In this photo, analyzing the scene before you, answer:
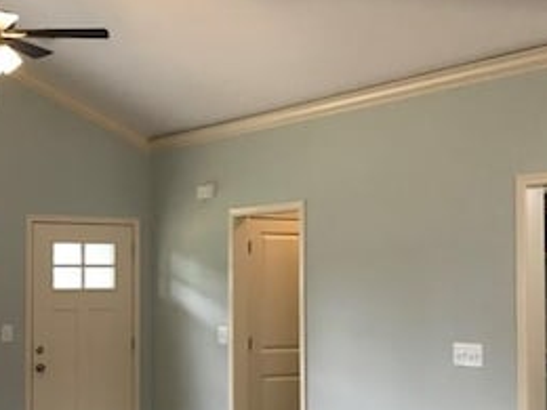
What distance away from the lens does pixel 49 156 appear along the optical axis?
7.58 m

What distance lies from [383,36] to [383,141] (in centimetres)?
79

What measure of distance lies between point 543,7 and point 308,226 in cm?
222

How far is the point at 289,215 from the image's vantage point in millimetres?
7213

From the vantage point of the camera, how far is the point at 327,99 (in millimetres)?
6395

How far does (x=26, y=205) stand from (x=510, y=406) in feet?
12.7

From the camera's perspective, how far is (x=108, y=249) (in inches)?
310

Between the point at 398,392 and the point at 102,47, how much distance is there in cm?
291

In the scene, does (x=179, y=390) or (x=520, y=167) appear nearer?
(x=520, y=167)

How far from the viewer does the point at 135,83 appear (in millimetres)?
7086

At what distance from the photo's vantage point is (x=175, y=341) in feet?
25.5

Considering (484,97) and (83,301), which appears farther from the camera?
(83,301)

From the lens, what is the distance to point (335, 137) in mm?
6400

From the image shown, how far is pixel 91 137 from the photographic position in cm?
781

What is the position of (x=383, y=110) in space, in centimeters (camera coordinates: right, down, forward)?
(63, -54, 610)

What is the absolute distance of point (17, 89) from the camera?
749 cm

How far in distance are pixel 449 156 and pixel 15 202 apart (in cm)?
332

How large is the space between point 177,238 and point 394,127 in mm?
2346

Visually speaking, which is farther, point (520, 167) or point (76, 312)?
point (76, 312)

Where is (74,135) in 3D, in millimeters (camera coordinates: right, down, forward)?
(-1520, -535, 7727)

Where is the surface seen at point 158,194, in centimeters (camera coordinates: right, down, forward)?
(-91, -8, 802)
